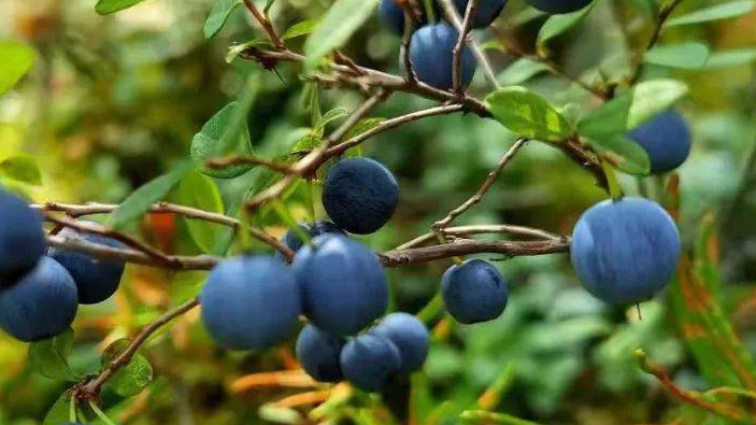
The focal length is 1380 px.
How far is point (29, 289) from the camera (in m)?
0.13
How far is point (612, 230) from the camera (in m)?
0.14
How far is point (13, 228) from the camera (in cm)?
12.1
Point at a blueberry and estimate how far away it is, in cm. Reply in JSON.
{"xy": [625, 250], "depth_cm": 13.5}
